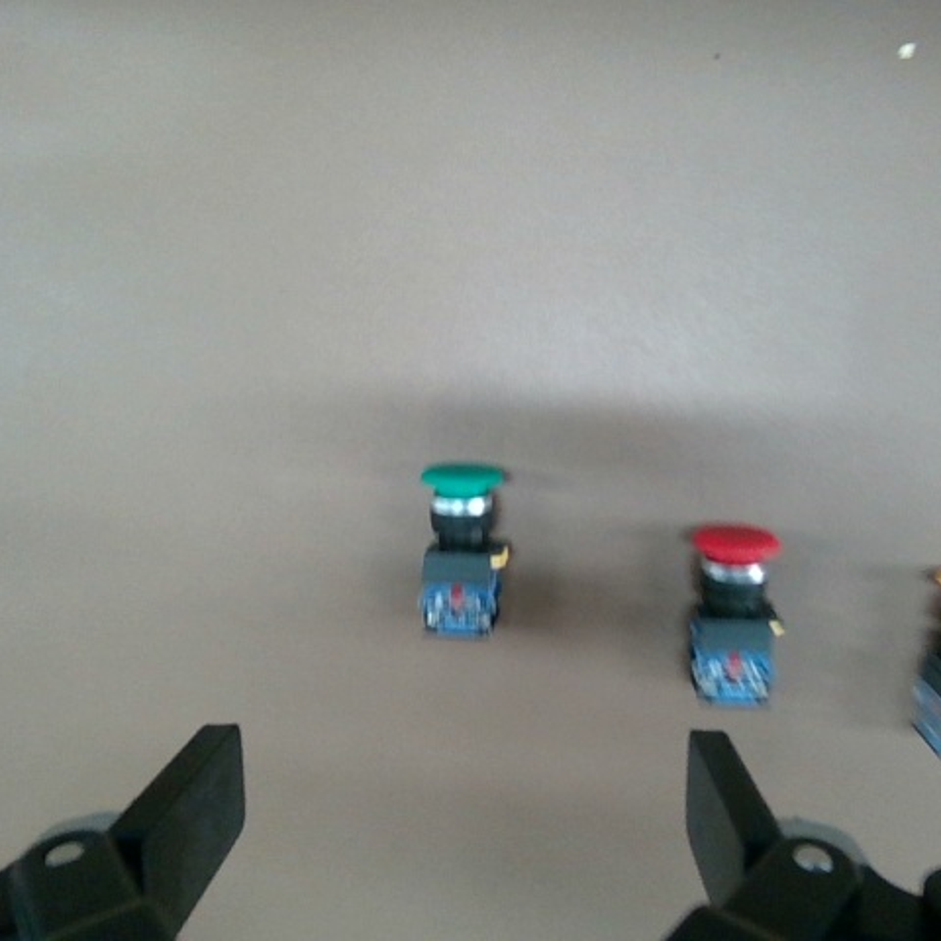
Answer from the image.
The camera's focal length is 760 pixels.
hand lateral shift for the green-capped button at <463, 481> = left 14 mm
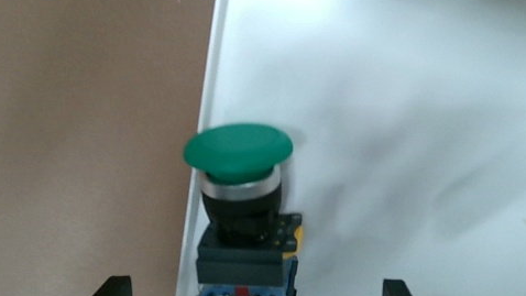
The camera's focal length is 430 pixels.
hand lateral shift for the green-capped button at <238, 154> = left 11 mm
